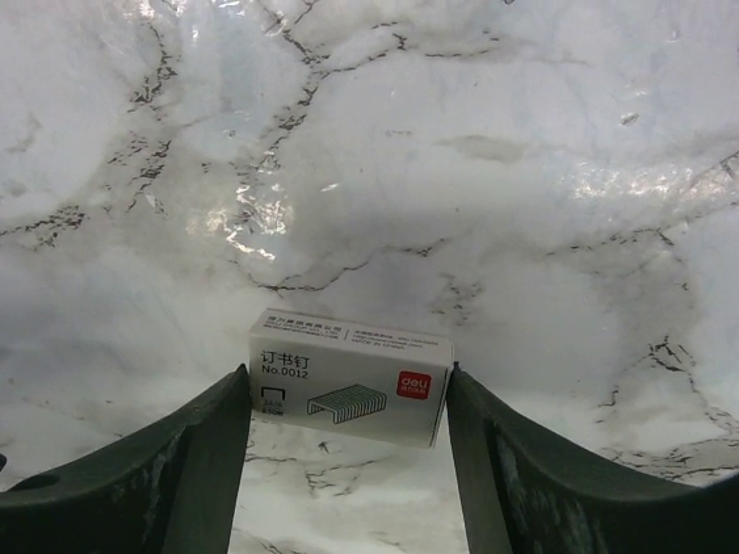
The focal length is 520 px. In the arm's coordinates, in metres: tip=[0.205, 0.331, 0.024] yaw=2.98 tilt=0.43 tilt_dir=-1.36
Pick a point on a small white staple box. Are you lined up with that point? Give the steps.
Small white staple box: at (353, 380)
Where the gripper would land: (348, 385)
Gap right in the image ≈ 0.003 m
Gap up in the image ≈ 0.009 m
Image right, in the arm's axes = (cos(yaw), sin(yaw)) = (cos(2.98), sin(2.98)) = (-0.987, 0.161)
Image up, in the arm's axes = (-sin(yaw), cos(yaw)) = (-0.161, -0.987)
Move = gap right · image right + gap up · image up = 0.003 · (-0.987, 0.161) + 0.009 · (-0.161, -0.987) = (-0.004, -0.008) m
Target = tip + move = (0.205, 0.331) + (-0.004, -0.008) = (0.201, 0.323) m
Distance to move = √((-0.004)² + (-0.008)²) = 0.009 m
Lined up (within 0.02 m)? 0.009 < 0.02, so yes
